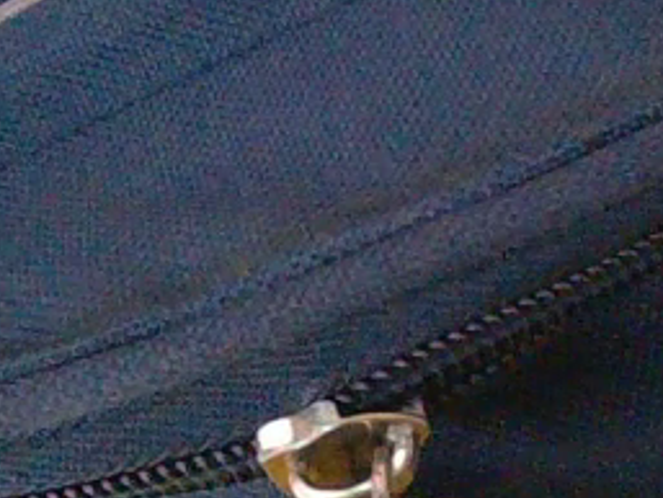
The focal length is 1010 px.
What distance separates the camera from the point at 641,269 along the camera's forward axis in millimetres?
99

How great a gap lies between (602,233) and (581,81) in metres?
0.014

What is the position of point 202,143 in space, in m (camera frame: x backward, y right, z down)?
(-0.106, -0.013, -0.011)

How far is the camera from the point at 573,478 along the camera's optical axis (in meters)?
0.101

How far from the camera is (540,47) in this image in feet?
0.312

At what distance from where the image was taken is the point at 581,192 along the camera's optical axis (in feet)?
0.298

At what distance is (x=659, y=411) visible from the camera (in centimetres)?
10.2

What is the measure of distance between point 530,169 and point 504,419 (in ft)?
0.086

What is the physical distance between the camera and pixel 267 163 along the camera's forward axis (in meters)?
0.102

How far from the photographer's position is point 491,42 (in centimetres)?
9.7

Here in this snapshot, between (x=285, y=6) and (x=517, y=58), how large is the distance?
2.6 centimetres

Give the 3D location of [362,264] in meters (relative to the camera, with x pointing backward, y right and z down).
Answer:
(-0.091, 0.003, 0.001)

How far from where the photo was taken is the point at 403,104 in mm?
98

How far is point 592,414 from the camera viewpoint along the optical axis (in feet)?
0.334

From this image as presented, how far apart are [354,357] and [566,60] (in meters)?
0.034

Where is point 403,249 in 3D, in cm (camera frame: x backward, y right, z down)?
(-9.1, 0.7, 0.0)

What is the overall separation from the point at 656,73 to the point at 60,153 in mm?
64

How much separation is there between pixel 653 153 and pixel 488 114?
0.051 feet
